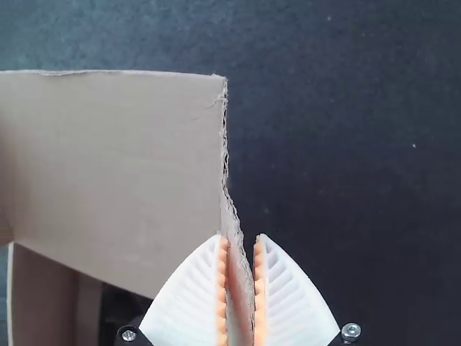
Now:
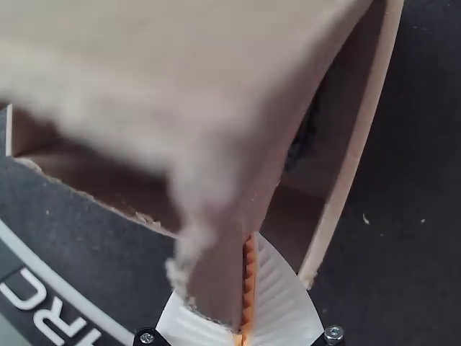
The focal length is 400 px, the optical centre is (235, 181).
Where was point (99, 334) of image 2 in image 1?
out of view
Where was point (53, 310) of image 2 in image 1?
out of view
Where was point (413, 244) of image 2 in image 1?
out of view
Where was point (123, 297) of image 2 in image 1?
out of view
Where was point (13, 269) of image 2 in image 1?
out of view
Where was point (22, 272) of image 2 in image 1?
out of view
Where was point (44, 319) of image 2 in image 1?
out of view
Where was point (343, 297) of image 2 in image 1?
out of view
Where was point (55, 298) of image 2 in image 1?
out of view
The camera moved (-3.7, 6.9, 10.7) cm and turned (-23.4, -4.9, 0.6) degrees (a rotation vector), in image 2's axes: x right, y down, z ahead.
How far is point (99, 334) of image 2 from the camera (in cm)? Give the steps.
Match in image 1: out of view, so can't triangulate
Estimated depth ~ 34.1 cm
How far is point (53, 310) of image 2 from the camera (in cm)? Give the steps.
Match in image 1: out of view, so can't triangulate
Estimated depth ~ 34.9 cm
